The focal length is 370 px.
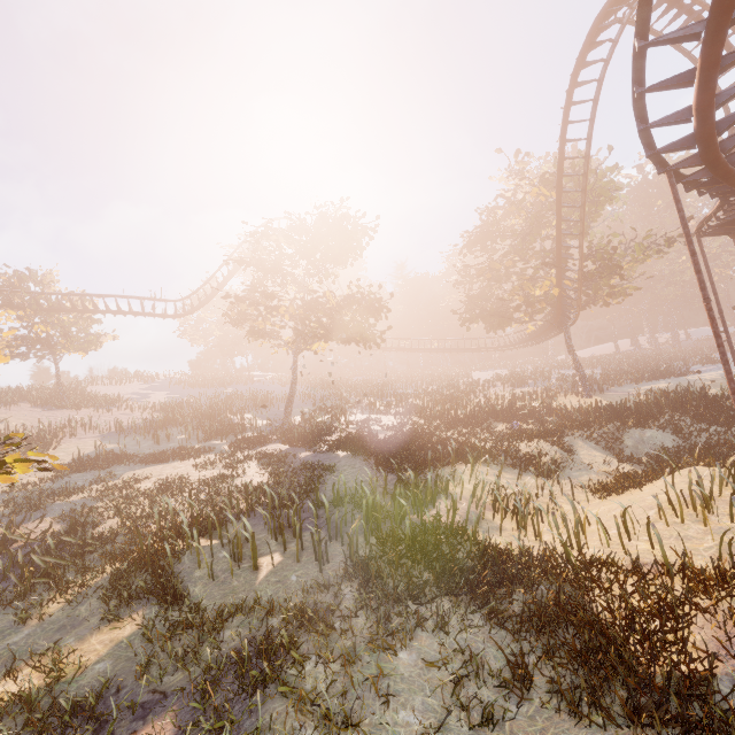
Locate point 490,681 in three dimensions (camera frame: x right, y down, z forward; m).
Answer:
(1.82, 4.62, 5.41)

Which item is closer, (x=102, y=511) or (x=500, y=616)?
(x=500, y=616)

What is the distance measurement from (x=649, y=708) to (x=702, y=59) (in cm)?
1082

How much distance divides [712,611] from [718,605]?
0.47 ft

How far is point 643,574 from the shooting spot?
6.57 meters

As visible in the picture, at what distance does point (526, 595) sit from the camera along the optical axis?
6750mm

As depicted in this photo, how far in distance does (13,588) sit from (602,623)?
11.9 m

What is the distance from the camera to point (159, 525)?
1166cm

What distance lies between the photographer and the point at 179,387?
47.1 meters

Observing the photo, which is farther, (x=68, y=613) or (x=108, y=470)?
(x=108, y=470)

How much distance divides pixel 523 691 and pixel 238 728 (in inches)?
145

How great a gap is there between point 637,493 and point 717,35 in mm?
11917

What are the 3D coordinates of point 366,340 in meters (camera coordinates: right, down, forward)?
(-0.04, -2.02, 27.55)

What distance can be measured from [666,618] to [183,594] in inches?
341

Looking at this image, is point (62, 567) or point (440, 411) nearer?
point (62, 567)

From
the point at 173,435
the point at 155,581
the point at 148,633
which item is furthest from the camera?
the point at 173,435

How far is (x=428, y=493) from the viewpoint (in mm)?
11219

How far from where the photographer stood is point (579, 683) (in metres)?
5.23

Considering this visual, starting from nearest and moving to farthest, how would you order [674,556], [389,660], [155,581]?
1. [389,660]
2. [674,556]
3. [155,581]

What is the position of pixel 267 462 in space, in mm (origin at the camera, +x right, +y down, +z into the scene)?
(-4871, 4592, 17812)

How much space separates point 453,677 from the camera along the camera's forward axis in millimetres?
4941

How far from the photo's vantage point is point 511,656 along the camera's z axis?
596cm

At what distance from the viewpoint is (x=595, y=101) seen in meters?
19.6
